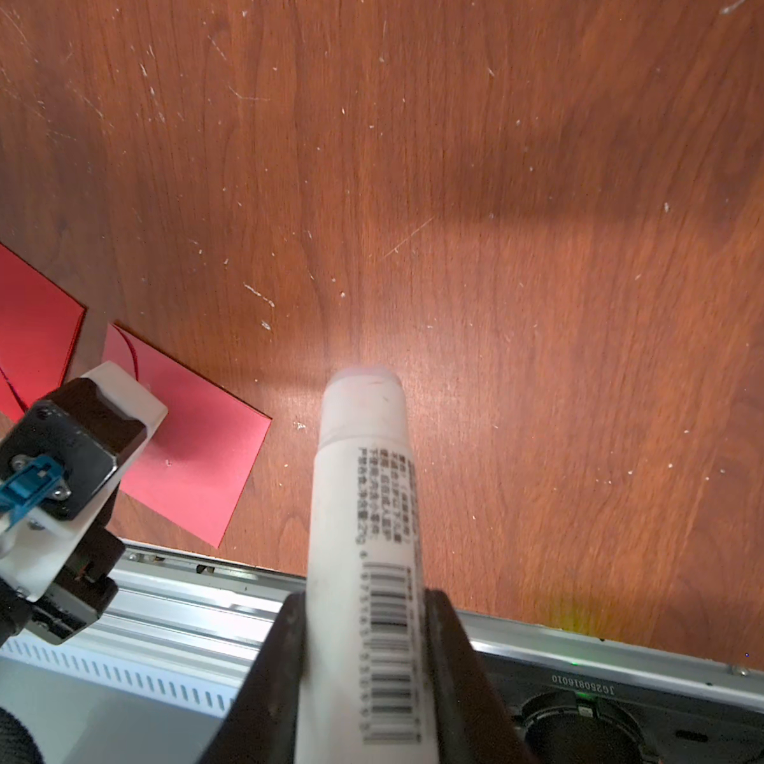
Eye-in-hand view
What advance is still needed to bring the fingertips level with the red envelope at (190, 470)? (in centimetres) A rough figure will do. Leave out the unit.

15

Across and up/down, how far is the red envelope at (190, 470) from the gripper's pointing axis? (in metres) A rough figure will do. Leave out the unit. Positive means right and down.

[-0.11, 0.08]

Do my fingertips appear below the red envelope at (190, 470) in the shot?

yes

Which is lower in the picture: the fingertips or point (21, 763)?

point (21, 763)

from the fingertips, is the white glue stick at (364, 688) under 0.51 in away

no

